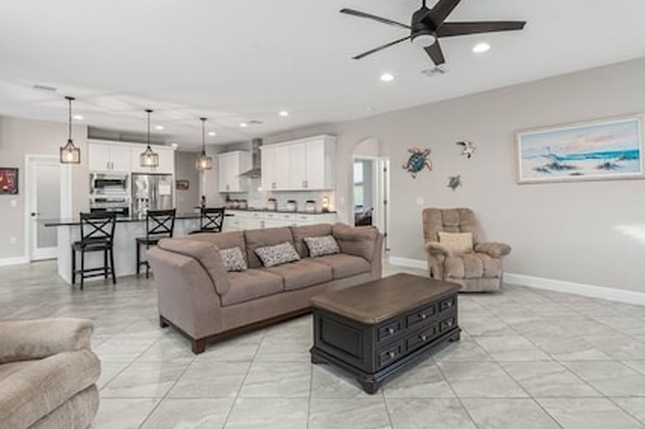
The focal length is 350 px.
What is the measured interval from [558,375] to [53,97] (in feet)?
21.9

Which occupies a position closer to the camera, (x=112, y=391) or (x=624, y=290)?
(x=112, y=391)

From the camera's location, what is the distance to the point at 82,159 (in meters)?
7.05

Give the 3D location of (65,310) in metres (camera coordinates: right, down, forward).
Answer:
(-2.87, 1.05, 4.13)

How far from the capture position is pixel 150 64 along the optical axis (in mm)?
3749

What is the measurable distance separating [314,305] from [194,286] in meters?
1.02

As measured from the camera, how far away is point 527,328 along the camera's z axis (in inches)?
132

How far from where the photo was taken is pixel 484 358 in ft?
9.23

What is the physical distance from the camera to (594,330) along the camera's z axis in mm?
3282

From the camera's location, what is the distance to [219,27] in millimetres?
2904

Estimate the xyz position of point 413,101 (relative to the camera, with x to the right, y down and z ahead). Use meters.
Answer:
(1.46, -1.81, 5.50)

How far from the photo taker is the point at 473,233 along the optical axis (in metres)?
5.13

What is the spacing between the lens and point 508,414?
214 centimetres

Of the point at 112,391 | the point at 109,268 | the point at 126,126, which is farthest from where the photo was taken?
the point at 126,126

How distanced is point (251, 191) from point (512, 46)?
23.9 feet

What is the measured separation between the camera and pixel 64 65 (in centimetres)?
377

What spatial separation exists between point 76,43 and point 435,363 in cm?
415

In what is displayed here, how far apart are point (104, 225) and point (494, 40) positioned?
18.5ft

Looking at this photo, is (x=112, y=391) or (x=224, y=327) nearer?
(x=112, y=391)

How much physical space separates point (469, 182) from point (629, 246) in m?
2.00

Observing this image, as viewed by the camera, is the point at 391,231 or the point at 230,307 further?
the point at 391,231

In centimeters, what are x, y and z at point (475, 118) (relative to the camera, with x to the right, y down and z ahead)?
(225, -143, 507)

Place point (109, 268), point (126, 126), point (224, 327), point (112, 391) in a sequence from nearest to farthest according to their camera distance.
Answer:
point (112, 391) < point (224, 327) < point (109, 268) < point (126, 126)
